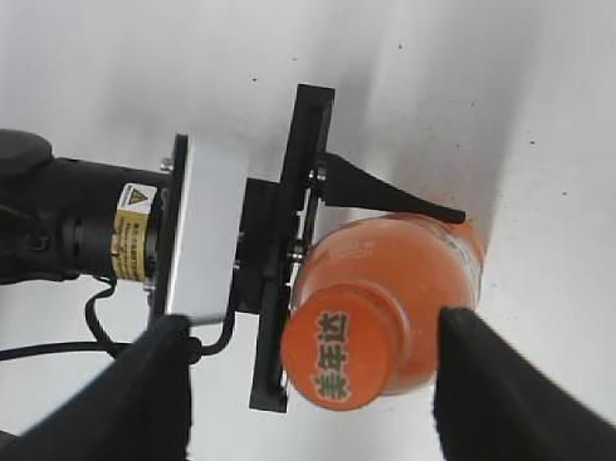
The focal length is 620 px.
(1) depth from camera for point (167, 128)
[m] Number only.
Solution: 0.423
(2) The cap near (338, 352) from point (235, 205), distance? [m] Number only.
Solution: 0.085
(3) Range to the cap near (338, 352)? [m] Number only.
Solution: 0.147
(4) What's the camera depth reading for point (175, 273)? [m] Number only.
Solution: 0.215
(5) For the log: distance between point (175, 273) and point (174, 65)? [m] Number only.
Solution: 0.244
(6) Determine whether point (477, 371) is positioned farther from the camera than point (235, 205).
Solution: no
